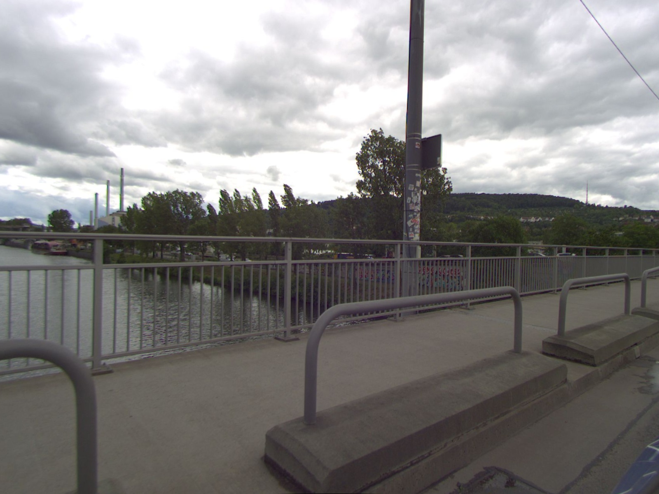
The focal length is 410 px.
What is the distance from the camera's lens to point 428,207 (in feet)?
208

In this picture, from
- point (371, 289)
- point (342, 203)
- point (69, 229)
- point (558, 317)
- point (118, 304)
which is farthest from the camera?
point (342, 203)

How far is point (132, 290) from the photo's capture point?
417 centimetres

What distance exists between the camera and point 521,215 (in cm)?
5339

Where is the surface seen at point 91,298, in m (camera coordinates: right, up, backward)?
(-2.20, -0.45, -3.81)

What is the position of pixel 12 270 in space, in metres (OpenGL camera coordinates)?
(-2.79, -0.20, -3.62)

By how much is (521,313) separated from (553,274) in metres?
4.14

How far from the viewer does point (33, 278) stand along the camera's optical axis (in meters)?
3.72

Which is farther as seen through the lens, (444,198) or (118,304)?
(444,198)

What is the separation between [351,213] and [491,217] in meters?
28.9

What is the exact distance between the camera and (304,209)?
261 ft

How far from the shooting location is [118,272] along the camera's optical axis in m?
4.15

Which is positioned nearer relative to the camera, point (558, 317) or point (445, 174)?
point (558, 317)

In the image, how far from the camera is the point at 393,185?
69.4 meters

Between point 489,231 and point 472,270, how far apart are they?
47655 millimetres

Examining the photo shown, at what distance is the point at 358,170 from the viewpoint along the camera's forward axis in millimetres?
69672

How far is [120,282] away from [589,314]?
26.3 feet

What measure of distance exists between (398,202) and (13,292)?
59866mm

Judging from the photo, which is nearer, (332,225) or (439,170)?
(439,170)

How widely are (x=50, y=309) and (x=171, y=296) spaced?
1111 mm

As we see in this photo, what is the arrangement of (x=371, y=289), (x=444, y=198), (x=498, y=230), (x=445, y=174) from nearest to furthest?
(x=371, y=289) < (x=498, y=230) < (x=445, y=174) < (x=444, y=198)

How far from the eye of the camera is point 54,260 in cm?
378

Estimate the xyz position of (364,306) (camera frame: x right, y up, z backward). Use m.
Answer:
(5.55, -9.00, -64.13)
